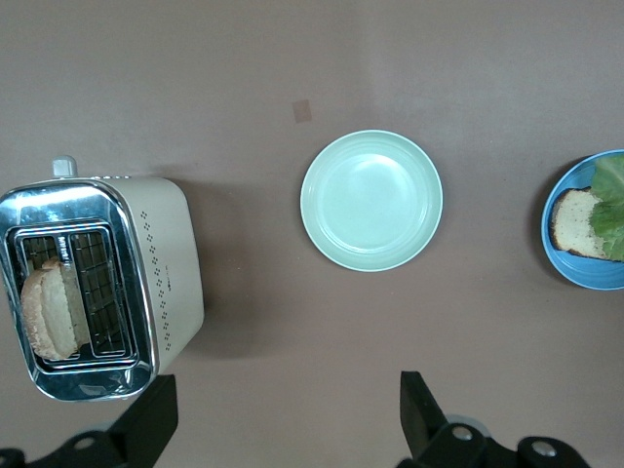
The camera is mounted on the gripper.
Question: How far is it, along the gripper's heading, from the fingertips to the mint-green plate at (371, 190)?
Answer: That'd be 0.389 m.

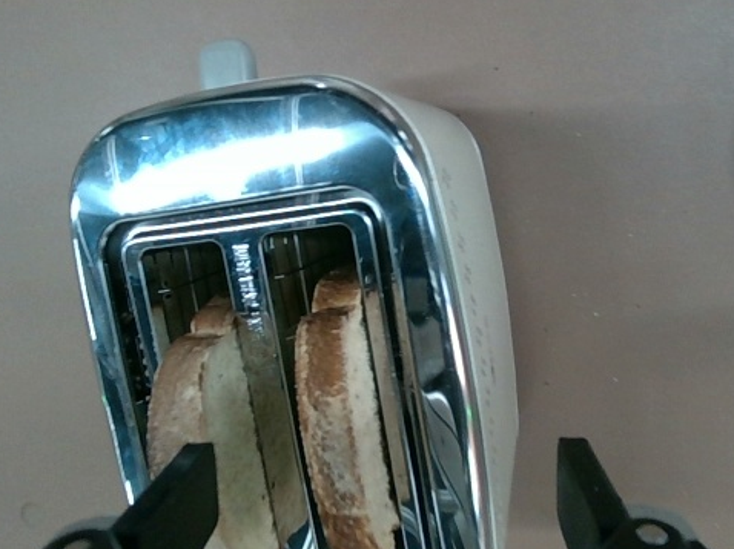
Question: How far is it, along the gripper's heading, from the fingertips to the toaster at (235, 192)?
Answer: That'd be 0.056 m.

